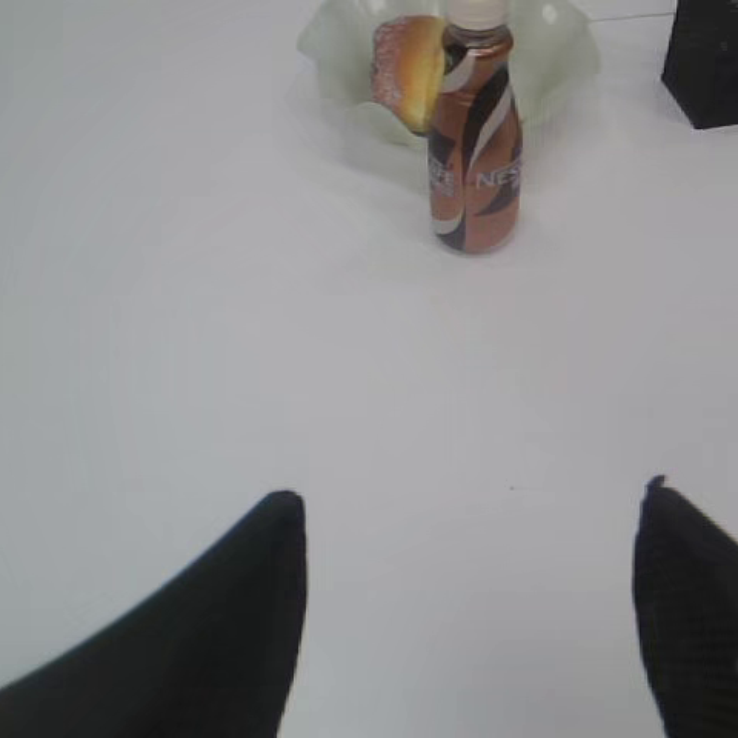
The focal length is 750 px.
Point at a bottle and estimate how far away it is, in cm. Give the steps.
Location: (475, 131)
Edge pixels: (431, 126), (520, 126)
Span in pixels = 520 − 431 = 89 px
Actual span ≈ 5.1 cm
Depth = focal length × actual span ÷ span in pixels = 750 × 5.1 ÷ 89 = 43.0 cm
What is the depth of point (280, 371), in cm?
43.7
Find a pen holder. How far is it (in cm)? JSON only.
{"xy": [735, 49], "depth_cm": 53.4}
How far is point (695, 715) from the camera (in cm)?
9.5
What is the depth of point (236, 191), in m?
0.536
